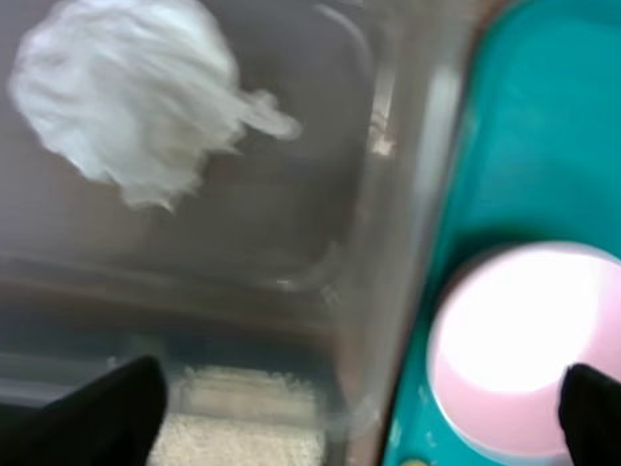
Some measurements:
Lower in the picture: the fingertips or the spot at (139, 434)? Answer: the spot at (139, 434)
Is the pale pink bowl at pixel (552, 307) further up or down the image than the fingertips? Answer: up
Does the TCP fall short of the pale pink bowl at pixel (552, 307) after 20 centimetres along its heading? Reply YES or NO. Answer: NO
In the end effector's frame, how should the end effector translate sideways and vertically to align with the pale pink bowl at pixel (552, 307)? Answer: right 11.1 centimetres; down 8.3 centimetres
